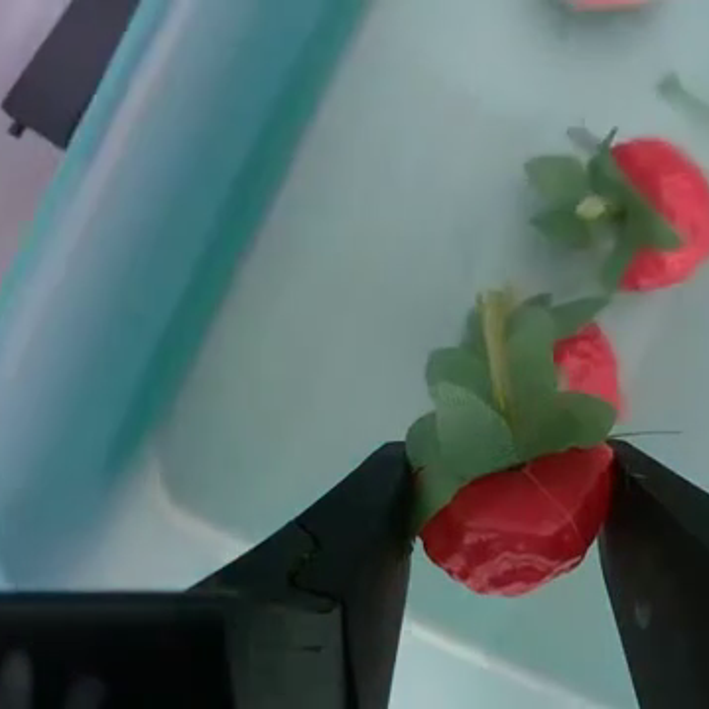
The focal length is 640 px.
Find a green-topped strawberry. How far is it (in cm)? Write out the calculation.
Position in the image: (511, 453)
Endpoints: (408, 437), (606, 449)
Apparent size = √((606 − 408)² + (449 − 437)²) = 198 px
Physical size ≈ 2.9 cm
Distance = focal length × physical size ÷ apparent size = 640 × 2.9 ÷ 198 = 9.4 cm
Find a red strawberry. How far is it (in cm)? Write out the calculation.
Position in the image: (511, 534)
Endpoints: (432, 559), (610, 499)
Apparent size = √((610 − 432)² + (559 − 499)²) = 188 px
Physical size ≈ 2.6 cm
Distance = focal length × physical size ÷ apparent size = 640 × 2.6 ÷ 188 = 8.9 cm
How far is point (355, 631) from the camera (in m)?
0.068
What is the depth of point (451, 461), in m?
0.087
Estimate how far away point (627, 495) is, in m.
0.086
